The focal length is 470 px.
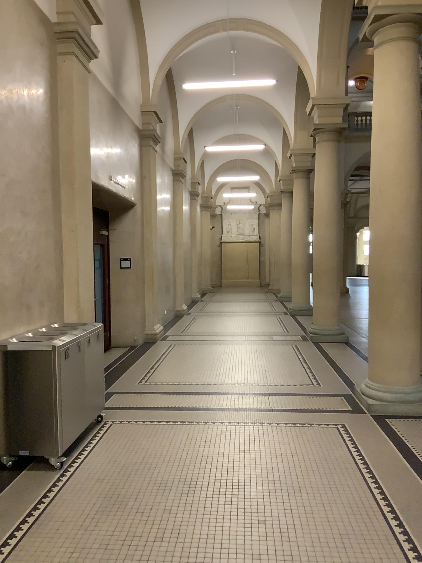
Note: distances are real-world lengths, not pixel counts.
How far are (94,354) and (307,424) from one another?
7.06ft

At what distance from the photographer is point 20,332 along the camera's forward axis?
4.24 meters

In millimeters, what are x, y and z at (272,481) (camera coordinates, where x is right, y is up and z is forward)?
(457, -1509, 3422)

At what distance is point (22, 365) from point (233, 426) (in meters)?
2.04

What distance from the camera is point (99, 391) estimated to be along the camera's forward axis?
4512 millimetres

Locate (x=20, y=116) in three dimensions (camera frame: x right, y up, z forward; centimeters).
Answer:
(-170, 142, 417)

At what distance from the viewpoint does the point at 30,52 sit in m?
4.39

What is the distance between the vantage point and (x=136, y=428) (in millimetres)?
4492

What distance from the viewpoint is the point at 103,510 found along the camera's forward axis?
10.1 ft

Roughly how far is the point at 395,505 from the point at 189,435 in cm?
188

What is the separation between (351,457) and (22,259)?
3335mm

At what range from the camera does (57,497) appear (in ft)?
10.7

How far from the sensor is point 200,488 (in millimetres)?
3342

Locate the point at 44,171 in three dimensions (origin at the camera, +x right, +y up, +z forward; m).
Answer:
(-1.73, 1.08, 4.87)

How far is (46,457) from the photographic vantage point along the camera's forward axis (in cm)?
377

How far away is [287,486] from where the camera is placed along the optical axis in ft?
11.0
